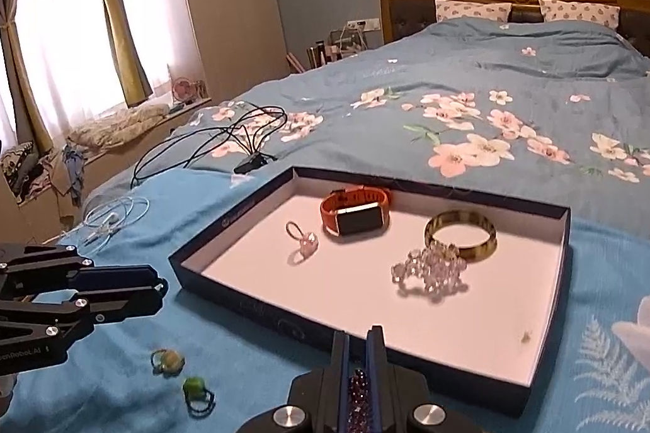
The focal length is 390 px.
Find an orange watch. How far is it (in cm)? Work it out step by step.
Location: (353, 210)
Edges: (321, 216), (390, 203)
Apparent size = √((390 − 321)² + (216 − 203)²) = 70 px
Real size ≈ 6.4 cm
Depth = focal length × real size / apparent size = 390 × 6.4 / 70 = 35.7 cm
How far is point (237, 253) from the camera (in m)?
0.358
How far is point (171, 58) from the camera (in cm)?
234.9
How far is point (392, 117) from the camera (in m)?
0.708
